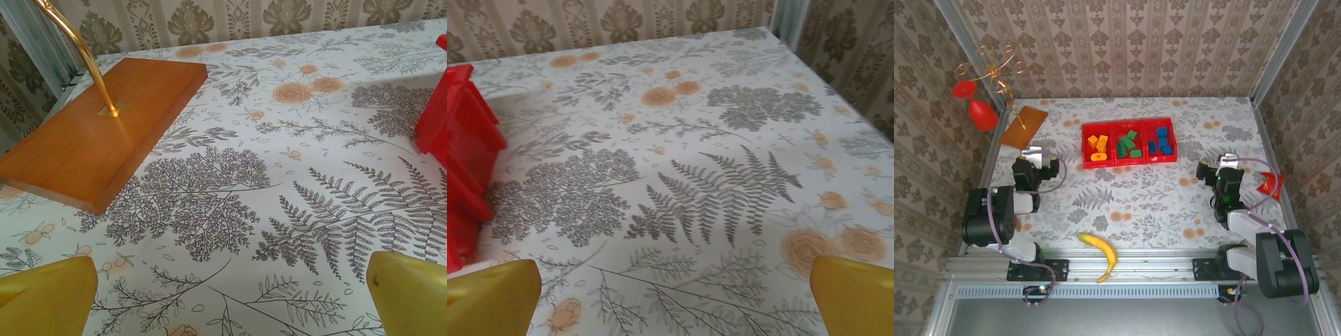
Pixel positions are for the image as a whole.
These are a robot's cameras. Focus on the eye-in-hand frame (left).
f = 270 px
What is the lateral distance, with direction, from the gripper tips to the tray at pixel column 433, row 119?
150 mm to the right
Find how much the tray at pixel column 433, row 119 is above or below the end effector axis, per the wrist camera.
18 mm up
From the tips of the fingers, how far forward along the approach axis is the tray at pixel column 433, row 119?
125 mm
